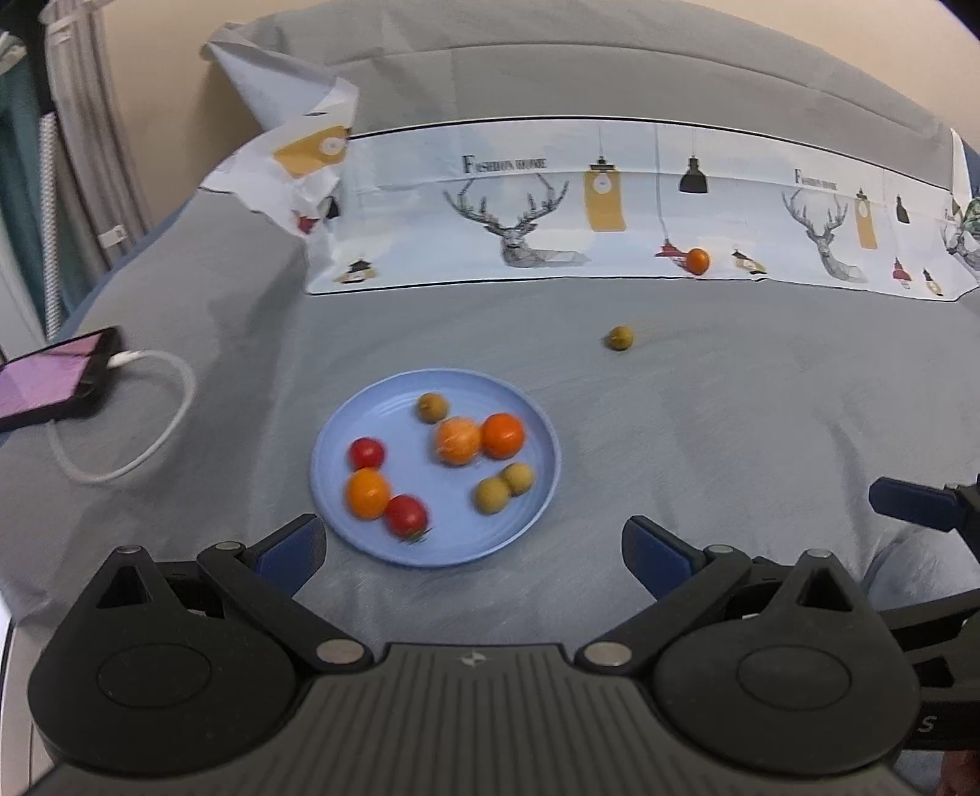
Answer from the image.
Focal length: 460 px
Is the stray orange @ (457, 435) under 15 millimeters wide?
Nope.
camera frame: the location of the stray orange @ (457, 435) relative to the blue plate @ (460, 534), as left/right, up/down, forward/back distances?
Left: 3 millimeters / up: 72 millimeters / forward: 33 millimeters.
